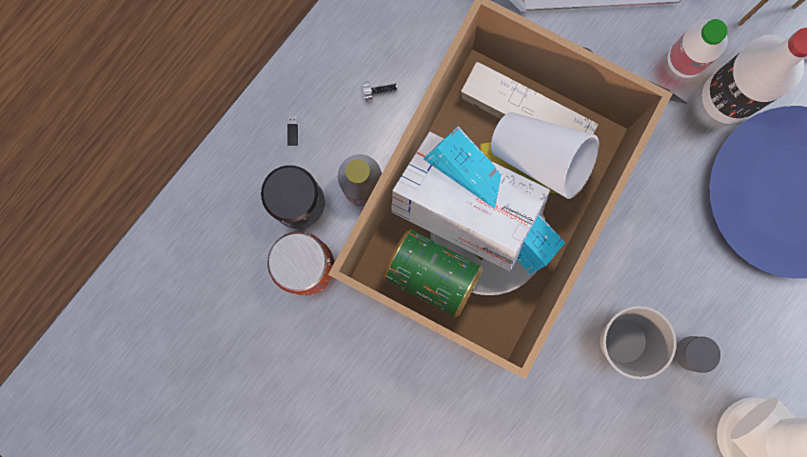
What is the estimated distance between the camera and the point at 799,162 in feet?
4.91

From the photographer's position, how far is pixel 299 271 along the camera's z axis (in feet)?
4.55

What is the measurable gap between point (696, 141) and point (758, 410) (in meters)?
0.38

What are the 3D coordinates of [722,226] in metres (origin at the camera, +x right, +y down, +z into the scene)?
(0.432, -0.003, 1.471)

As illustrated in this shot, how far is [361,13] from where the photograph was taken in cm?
152.6

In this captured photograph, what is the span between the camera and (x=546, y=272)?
148.9 cm

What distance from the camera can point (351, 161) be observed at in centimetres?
134.8

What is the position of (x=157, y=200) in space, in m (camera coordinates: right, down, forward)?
(-0.341, -0.039, 1.508)

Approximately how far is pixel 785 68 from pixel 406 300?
569 mm

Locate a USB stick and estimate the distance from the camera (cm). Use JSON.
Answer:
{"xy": [292, 130], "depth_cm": 150.6}

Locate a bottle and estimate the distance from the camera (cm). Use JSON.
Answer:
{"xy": [359, 178], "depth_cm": 134.6}

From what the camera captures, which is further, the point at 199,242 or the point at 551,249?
the point at 199,242

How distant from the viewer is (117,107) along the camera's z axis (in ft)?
7.12

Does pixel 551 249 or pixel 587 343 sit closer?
pixel 551 249

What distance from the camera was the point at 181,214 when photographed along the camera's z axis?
4.940 feet

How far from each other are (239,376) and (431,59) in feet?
1.68

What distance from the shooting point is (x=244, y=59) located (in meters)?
2.18

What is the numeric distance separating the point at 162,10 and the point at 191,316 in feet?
2.99
